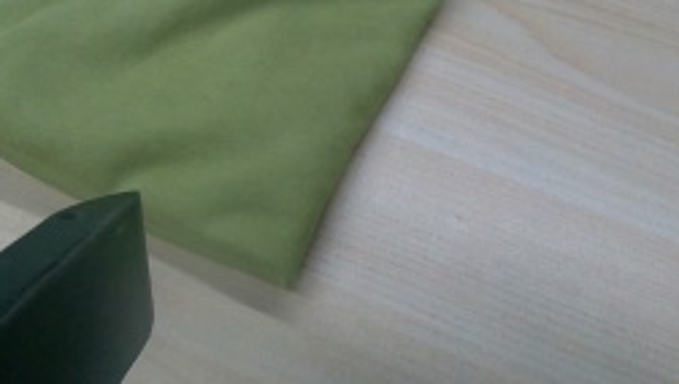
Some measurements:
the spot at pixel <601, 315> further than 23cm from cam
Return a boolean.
false
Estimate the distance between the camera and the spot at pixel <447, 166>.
about 17.5cm
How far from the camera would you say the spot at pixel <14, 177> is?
about 17.4cm
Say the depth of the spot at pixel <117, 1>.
about 17.6cm
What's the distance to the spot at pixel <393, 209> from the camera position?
about 16.9cm
